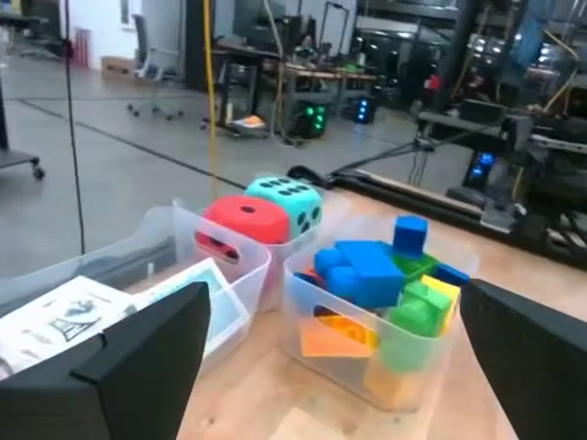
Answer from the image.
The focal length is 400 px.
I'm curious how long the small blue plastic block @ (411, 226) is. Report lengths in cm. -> 4.1 cm.
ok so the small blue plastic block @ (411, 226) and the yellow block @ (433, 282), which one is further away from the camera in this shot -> The small blue plastic block.
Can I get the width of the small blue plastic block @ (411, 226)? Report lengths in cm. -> 2.8 cm.
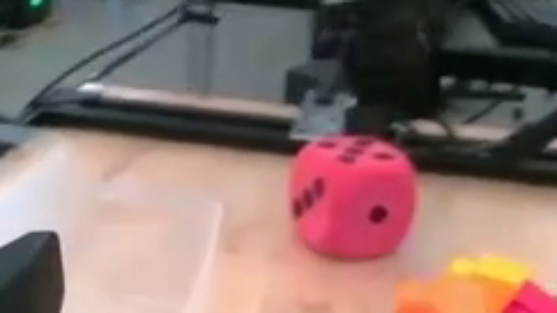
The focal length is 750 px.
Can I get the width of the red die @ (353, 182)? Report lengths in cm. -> 9.9 cm.
